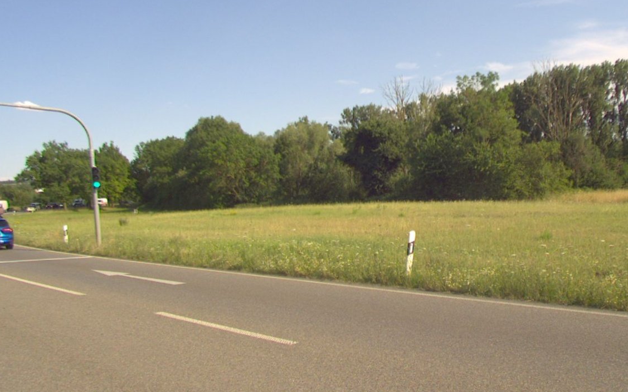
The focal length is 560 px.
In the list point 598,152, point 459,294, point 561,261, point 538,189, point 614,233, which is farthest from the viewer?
point 598,152

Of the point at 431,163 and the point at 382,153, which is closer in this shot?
the point at 431,163

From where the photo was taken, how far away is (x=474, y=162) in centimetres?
5354

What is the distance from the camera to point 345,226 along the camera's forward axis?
2108cm

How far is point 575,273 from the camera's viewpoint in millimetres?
9018

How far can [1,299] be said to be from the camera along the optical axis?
10647mm

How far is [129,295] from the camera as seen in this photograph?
10.4 m

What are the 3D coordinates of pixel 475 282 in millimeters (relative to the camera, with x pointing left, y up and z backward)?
(-2722, -1424, -9085)

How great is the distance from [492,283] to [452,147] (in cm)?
5130

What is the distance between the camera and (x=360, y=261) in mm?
12110

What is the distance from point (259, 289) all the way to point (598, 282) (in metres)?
5.94

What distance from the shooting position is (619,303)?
7.30 meters

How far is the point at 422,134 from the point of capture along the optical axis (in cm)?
6909

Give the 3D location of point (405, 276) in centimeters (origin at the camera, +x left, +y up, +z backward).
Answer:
(-178, -149, -1047)

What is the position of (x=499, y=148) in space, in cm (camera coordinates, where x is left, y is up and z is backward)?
(-1839, 465, -5333)

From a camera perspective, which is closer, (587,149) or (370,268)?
(370,268)

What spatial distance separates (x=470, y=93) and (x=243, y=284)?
46606mm

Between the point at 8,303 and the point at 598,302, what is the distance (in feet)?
31.2

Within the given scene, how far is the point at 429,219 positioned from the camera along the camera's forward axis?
21290mm

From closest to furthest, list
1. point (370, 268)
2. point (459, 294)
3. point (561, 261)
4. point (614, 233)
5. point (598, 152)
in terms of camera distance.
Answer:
point (459, 294), point (561, 261), point (370, 268), point (614, 233), point (598, 152)

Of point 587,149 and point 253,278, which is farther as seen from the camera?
point 587,149

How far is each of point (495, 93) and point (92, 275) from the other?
4682 centimetres

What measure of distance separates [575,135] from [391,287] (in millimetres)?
69129
